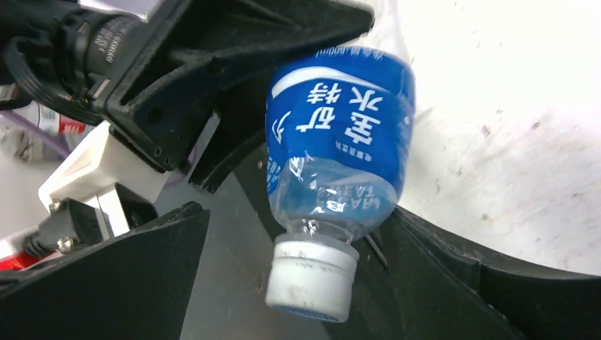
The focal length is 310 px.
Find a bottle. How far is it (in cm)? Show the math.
Position in the image: (341, 97)
Edges: (326, 320), (344, 46)
Apparent size = √((344 - 326)² + (320 - 46)²) = 275 px
Actual size ≈ 11.1 cm
Depth = focal length · actual size / apparent size = 310 · 11.1 / 275 = 12.5 cm
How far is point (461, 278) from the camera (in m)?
0.075
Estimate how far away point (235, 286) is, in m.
0.518
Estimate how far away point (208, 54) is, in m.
0.128
